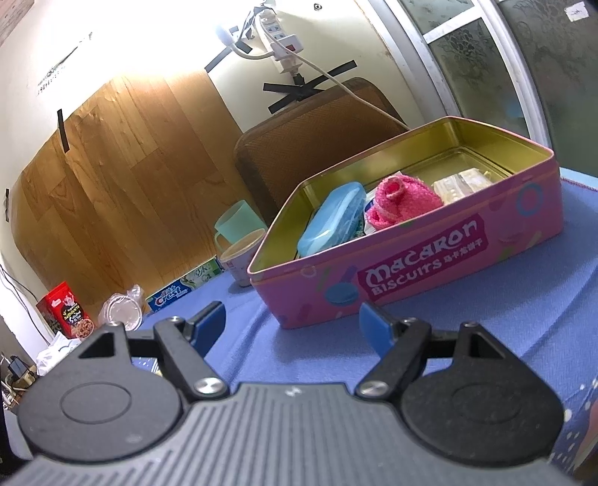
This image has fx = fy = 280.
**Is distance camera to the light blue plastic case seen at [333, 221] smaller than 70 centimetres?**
yes

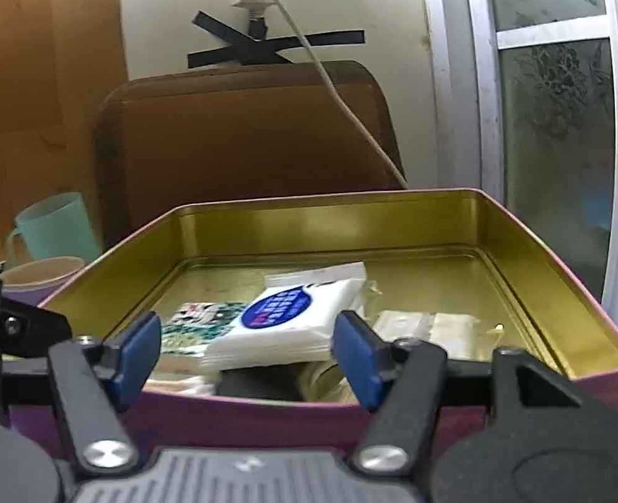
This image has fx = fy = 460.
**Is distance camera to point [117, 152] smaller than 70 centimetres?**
yes

